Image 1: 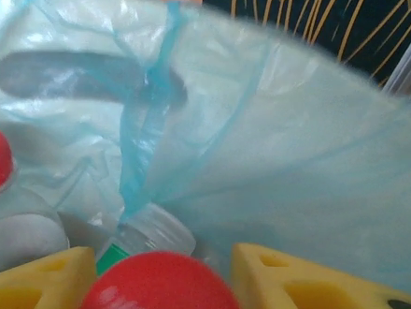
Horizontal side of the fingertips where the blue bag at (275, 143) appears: right
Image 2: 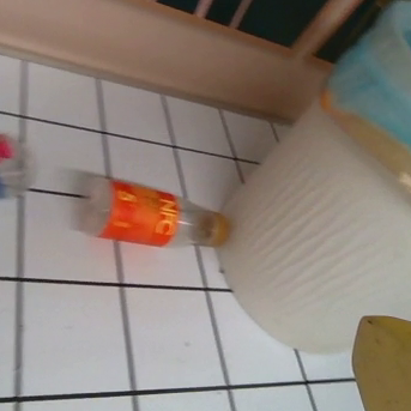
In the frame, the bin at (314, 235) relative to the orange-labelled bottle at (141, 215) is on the right.
